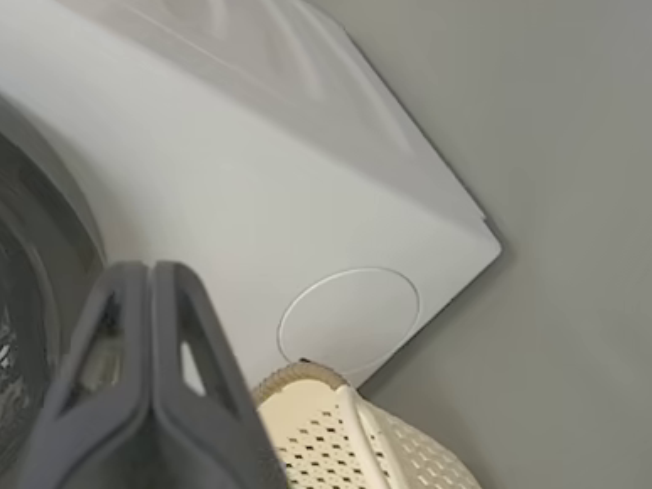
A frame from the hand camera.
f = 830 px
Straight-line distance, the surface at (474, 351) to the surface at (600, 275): 0.10 meters.
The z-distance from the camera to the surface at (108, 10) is 0.43 meters.
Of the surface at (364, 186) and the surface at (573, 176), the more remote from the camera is the surface at (573, 176).
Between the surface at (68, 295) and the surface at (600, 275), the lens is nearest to the surface at (68, 295).
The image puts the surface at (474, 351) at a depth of 0.62 meters.
